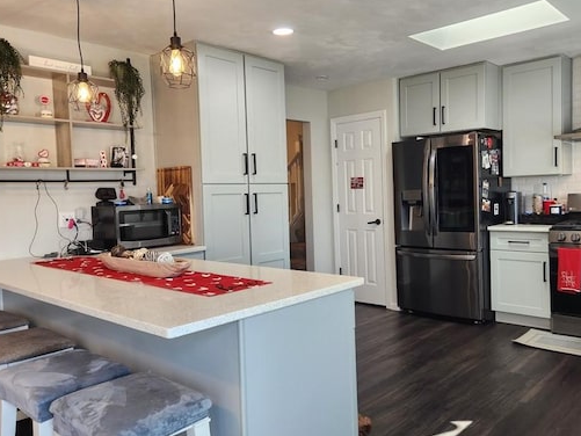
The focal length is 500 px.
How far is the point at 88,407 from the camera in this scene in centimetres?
157

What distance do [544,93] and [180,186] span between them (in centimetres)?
322

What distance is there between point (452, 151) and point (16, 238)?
3.53 metres

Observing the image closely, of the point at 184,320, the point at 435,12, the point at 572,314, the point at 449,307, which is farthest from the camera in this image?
the point at 449,307

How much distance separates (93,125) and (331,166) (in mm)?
2748

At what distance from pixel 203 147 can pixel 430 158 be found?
2.13 m

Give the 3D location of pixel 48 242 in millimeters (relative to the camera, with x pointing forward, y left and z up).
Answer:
(3592, 1671, -172)

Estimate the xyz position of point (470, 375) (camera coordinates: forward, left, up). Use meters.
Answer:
(3.29, -1.20, -1.05)

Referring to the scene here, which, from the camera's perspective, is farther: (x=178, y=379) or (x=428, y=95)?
(x=428, y=95)

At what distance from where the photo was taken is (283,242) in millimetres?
4345

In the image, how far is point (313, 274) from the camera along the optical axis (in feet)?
7.37

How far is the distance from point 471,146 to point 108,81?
301 cm

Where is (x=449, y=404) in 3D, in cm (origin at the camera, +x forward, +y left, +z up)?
(288, -92, -108)

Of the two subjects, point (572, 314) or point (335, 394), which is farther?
point (572, 314)

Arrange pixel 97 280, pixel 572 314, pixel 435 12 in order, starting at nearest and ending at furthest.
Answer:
pixel 97 280
pixel 435 12
pixel 572 314

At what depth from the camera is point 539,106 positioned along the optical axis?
4345 mm

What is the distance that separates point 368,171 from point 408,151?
24.6 inches

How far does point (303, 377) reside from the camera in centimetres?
188

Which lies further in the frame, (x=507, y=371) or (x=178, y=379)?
(x=507, y=371)

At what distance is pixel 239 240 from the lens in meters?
3.99

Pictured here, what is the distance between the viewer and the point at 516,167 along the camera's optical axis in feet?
14.8

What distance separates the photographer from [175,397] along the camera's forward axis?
63.1 inches

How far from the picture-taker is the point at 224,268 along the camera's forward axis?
2541 mm
